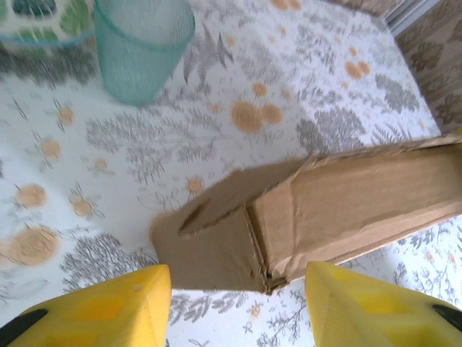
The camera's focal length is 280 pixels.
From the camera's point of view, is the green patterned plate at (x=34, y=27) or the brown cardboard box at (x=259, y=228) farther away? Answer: Comparing how far the brown cardboard box at (x=259, y=228) and the green patterned plate at (x=34, y=27) are from the camera, the farther is the green patterned plate.
